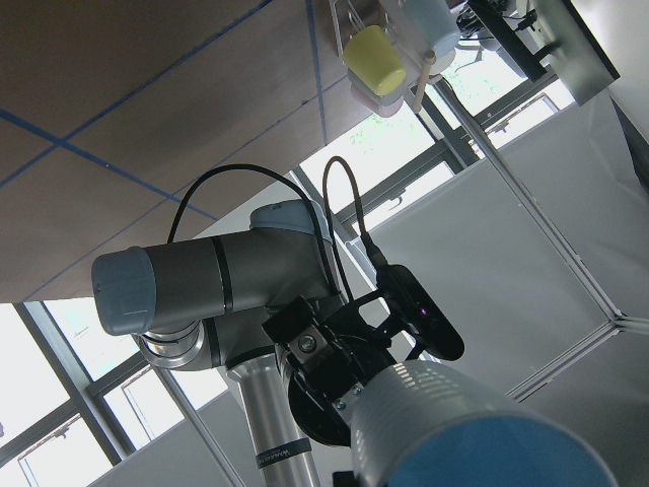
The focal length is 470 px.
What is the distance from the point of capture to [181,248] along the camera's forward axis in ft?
1.430

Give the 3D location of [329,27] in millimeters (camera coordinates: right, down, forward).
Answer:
(7, -369, 798)

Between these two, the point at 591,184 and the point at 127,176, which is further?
the point at 591,184

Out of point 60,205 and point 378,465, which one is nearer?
point 378,465

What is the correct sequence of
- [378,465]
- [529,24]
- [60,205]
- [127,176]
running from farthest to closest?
[529,24] → [127,176] → [60,205] → [378,465]

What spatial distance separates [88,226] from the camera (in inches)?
35.35

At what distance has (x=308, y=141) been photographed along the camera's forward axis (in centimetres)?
128.1

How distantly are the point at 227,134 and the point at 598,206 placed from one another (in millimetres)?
2546

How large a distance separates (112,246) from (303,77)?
564 millimetres

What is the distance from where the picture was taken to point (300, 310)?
0.325 meters

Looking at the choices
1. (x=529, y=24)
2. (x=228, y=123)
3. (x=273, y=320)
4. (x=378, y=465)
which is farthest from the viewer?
(x=529, y=24)

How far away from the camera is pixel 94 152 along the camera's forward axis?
69.1 cm

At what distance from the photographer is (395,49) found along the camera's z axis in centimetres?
75.0

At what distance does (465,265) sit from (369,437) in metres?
2.560

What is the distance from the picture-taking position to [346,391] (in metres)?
0.310

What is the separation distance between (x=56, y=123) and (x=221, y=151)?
1.362 ft

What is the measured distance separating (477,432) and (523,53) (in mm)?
1217

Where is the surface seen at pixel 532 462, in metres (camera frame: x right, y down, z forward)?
(0.069, 0.072, 0.156)

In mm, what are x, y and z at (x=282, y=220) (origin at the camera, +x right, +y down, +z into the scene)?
(-43, -26, 480)

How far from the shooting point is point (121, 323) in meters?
0.402

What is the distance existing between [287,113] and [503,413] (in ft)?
3.107

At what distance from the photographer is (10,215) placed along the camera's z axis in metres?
0.698

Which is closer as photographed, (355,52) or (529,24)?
(355,52)
